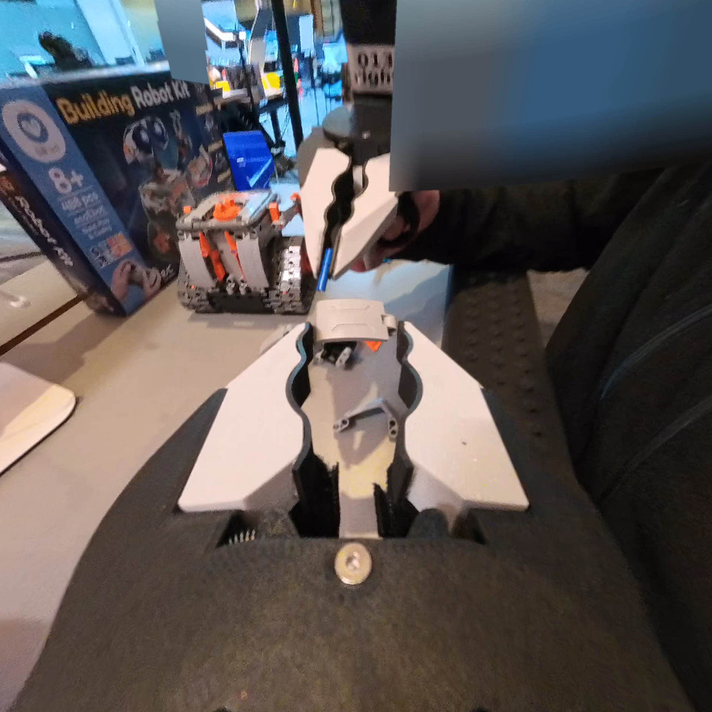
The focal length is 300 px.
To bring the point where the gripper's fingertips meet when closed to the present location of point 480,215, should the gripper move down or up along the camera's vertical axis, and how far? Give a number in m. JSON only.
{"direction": "up", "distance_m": 0.137}

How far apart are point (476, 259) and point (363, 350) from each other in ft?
0.618

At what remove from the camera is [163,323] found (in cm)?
38.1

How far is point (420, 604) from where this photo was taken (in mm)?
45

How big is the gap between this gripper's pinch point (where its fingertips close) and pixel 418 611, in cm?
12.0

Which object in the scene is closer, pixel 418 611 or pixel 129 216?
pixel 418 611

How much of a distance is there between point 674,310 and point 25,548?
1.489ft

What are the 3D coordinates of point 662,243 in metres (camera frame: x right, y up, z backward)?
(0.213, 0.078, -0.208)

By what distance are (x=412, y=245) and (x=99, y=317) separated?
414 millimetres

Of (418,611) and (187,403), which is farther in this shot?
(187,403)

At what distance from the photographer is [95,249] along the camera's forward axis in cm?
34.1

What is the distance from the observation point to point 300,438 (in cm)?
7.6

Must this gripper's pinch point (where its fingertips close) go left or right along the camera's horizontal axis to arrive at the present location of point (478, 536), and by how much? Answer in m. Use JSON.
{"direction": "right", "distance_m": 0.024}

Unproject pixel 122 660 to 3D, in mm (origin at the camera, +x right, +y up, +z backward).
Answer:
(-31, -40, -40)

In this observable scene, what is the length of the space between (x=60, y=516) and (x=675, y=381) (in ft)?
1.374

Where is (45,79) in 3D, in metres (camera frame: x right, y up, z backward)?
(-0.290, 0.257, -0.279)

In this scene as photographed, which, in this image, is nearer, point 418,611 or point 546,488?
point 418,611

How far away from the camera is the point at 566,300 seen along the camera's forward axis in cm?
67.2

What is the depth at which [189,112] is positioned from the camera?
1.404 ft

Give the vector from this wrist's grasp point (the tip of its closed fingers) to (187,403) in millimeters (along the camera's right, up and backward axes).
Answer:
(-165, -62, -140)

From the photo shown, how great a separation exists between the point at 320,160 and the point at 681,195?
0.822ft

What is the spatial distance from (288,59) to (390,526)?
68.07 inches

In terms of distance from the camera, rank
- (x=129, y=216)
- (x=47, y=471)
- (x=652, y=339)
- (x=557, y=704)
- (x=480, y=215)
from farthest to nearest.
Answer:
(x=129, y=216) > (x=480, y=215) > (x=47, y=471) > (x=652, y=339) > (x=557, y=704)

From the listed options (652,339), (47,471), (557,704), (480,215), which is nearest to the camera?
(557,704)

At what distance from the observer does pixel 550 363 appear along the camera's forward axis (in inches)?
11.71

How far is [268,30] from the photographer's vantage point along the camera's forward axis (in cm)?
284.0

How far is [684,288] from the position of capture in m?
0.176
